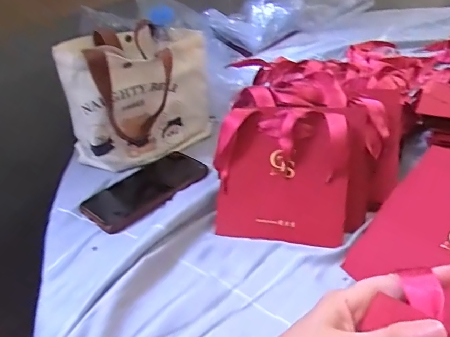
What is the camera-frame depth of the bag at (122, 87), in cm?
60.4
